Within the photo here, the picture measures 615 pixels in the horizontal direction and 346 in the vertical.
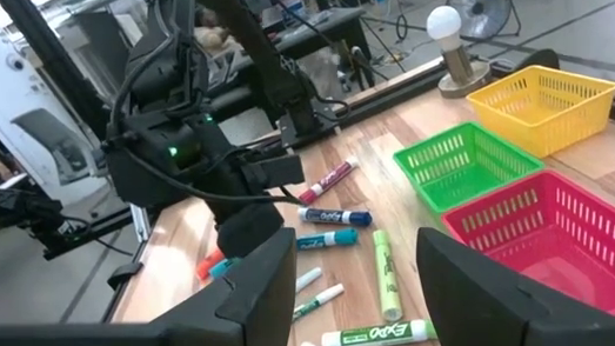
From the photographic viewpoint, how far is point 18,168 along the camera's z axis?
384.6cm

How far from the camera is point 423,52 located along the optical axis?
11.488ft

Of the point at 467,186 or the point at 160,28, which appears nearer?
the point at 160,28

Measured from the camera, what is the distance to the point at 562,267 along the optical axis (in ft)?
1.05

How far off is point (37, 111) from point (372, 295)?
3.59m

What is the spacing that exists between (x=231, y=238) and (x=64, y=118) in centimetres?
420.0

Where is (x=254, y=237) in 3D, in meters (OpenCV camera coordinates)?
(-0.047, 0.058, 0.345)

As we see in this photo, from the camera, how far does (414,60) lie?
3410mm

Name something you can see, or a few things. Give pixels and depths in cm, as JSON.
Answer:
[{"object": "red basket", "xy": [554, 234], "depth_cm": 35.0}]

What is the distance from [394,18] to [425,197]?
445.8 centimetres

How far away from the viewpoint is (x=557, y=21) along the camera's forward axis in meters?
3.03

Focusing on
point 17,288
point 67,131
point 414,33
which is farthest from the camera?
point 414,33

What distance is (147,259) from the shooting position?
0.66m

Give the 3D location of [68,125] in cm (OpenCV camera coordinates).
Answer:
(-209.6, -41.9, 339.7)

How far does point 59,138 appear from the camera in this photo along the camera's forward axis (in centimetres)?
319.8

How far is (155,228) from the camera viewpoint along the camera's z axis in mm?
754

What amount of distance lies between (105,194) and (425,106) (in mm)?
3587

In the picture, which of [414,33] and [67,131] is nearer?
[67,131]
